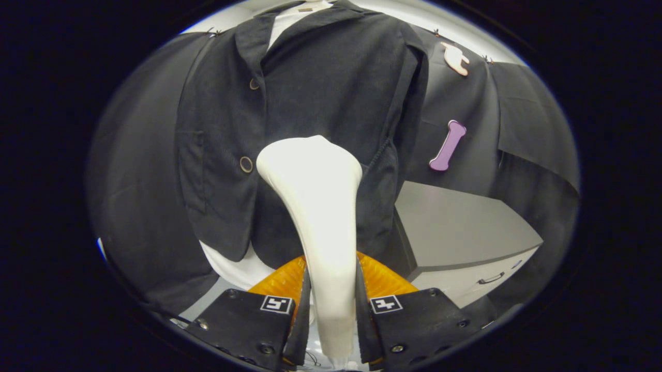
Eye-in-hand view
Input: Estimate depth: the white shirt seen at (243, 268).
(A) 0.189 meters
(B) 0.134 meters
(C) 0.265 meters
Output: (C) 0.265 meters
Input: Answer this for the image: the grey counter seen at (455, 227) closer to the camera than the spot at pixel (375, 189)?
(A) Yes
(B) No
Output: (B) No
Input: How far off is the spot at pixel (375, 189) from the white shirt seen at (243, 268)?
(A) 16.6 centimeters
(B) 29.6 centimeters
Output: (B) 29.6 centimeters
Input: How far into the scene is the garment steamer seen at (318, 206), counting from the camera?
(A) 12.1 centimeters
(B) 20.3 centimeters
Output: (A) 12.1 centimeters
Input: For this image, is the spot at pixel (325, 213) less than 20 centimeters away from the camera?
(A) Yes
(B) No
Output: (A) Yes
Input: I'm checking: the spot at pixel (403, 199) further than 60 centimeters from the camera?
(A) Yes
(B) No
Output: (B) No
